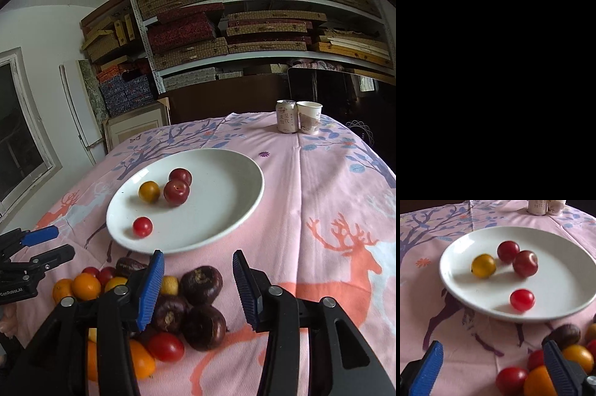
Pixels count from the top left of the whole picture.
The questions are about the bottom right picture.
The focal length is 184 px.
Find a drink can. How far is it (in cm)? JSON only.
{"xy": [537, 201], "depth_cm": 53.1}
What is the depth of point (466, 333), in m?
0.22
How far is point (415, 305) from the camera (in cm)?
25.4
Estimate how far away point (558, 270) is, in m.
0.31
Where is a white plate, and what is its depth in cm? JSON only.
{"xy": [570, 256], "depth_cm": 32.1}
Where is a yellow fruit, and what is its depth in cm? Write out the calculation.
Pixel: (483, 265)
Endpoints: (473, 274), (493, 258)
Apparent size = √((493 - 473)² + (274 - 258)²) = 26 px
Real size ≈ 3.8 cm
Distance from the camera = focal length · real size / apparent size = 184 · 3.8 / 26 = 26.9 cm
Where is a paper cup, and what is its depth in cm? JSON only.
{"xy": [557, 202], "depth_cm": 53.1}
